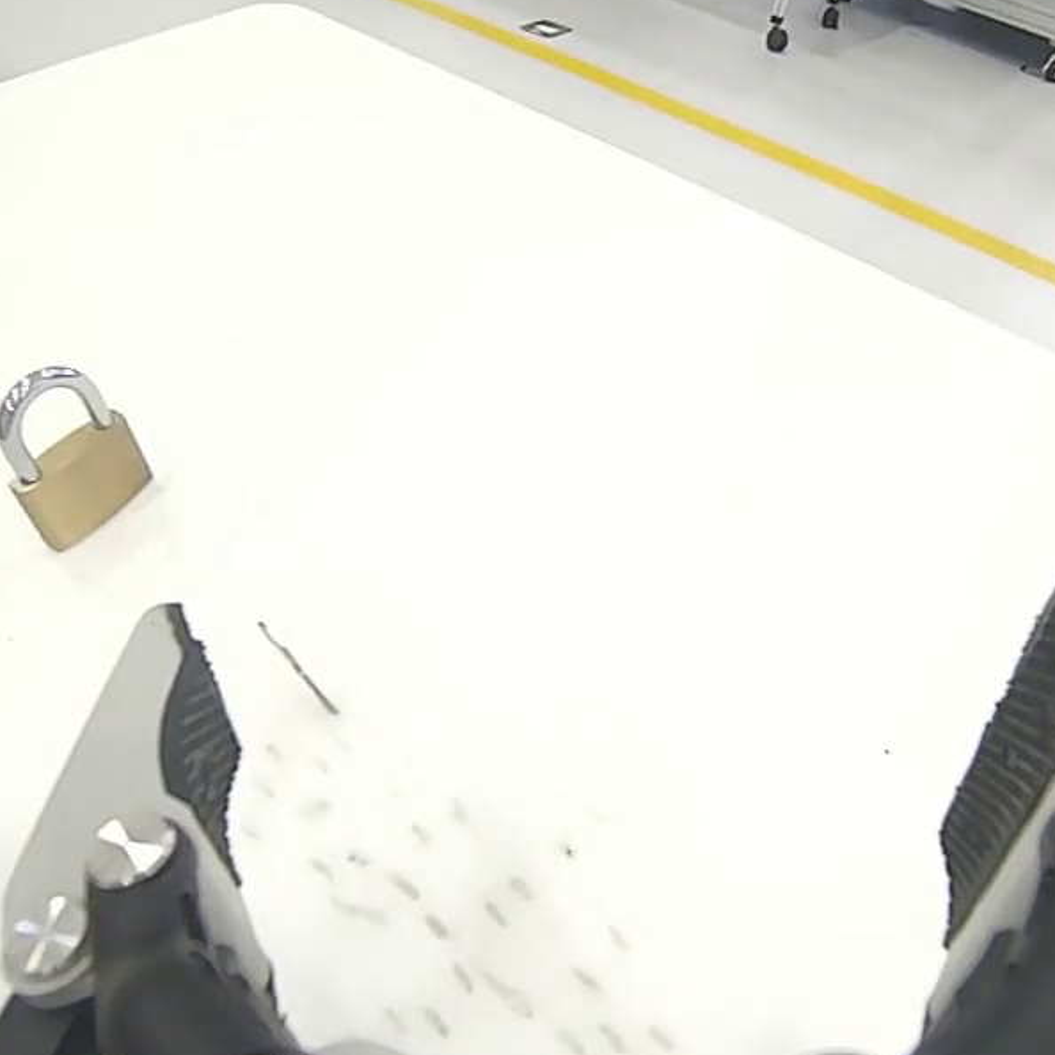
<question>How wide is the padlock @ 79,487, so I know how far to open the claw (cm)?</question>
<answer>roughly 4.5 centimetres</answer>
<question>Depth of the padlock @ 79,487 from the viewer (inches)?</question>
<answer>roughly 11.8 inches</answer>
